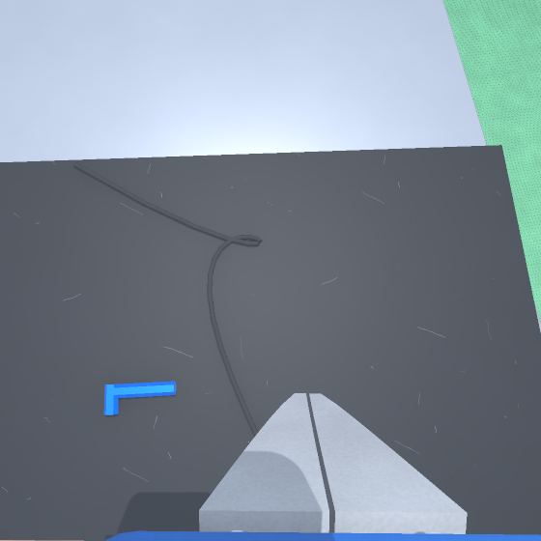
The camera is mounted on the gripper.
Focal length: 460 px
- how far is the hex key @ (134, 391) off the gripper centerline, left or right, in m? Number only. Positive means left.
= +0.093
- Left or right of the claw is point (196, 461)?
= left
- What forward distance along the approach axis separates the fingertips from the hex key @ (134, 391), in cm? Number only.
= 10.4
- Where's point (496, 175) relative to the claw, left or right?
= right
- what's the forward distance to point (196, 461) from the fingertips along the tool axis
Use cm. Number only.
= 9.9
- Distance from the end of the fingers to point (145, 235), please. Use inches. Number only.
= 7.1
